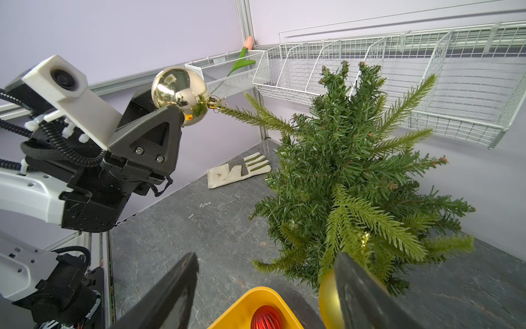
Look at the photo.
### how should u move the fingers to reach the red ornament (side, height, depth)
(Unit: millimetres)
right: 1 millimetre / down: 286 millimetres / forward: 111 millimetres

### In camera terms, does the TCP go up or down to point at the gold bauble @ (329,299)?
down

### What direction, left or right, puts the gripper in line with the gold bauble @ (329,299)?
right

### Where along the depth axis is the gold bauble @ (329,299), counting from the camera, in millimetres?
about 148 millimetres

